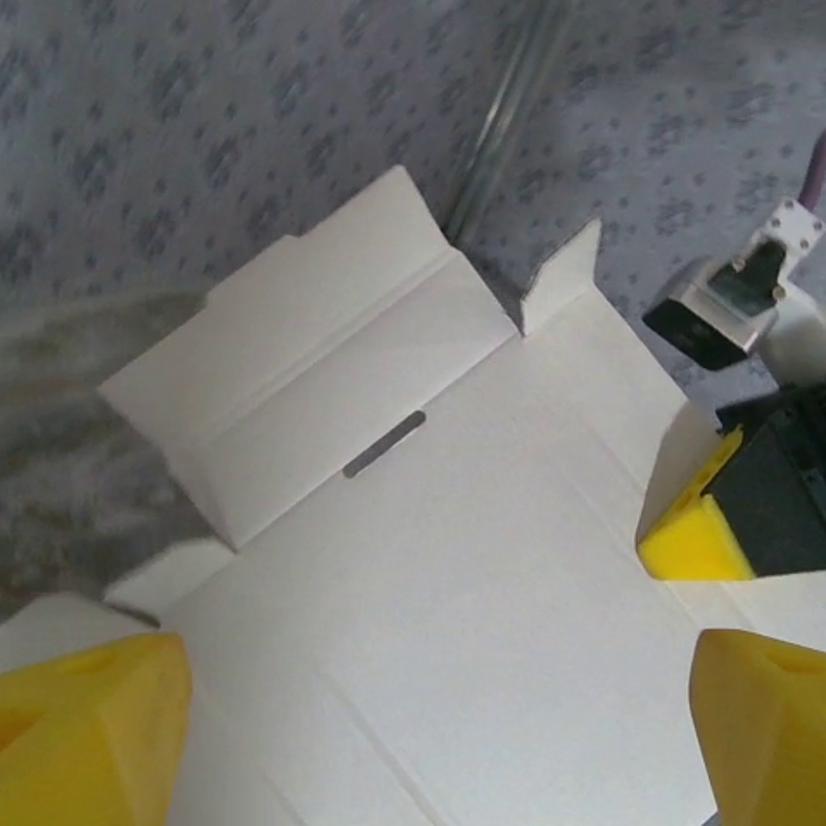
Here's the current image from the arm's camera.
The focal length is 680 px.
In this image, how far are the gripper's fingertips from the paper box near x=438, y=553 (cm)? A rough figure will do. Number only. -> 17
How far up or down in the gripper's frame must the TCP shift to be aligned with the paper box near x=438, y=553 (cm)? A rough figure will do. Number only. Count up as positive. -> -9
